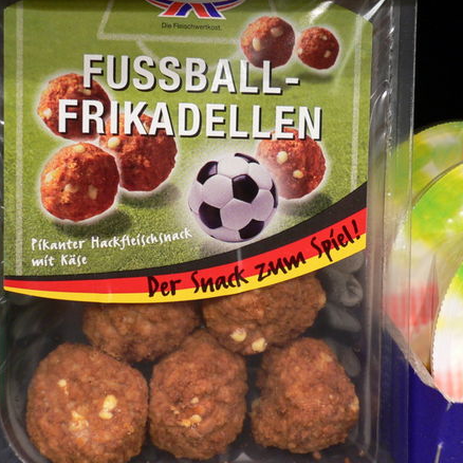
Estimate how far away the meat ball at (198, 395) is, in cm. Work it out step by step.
Edge pixels: (200, 330), (200, 460)
True span ≈ 4.8 cm
Span in the image = 460 - 330 = 130 px
Focal length ≈ 680 px
Distance from the camera = focal length × true span / span in the image = 680 × 4.8 / 130 = 25.1 cm
